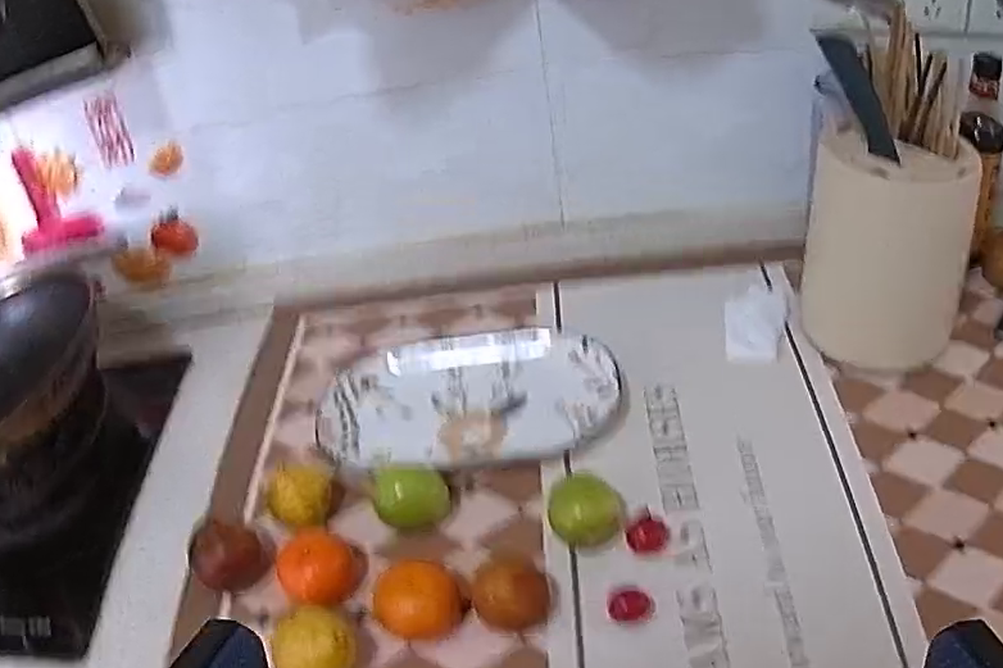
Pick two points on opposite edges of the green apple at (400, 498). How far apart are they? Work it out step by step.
Physical size ≈ 6.2 cm
Opposite edges: (372, 498), (450, 498)
Size in pixels = 450 − 372 = 78 px
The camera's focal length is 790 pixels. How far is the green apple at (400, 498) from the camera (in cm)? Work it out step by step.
Depth = focal length × physical size / size in pixels = 790 × 6.2 / 78 = 62.8 cm
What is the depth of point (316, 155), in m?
0.763
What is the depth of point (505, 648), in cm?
54.7
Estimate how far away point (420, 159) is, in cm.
78.1
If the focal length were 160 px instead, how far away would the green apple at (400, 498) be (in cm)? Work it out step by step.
Depth = focal length × physical size / size in pixels = 160 × 6.2 / 78 = 12.7 cm
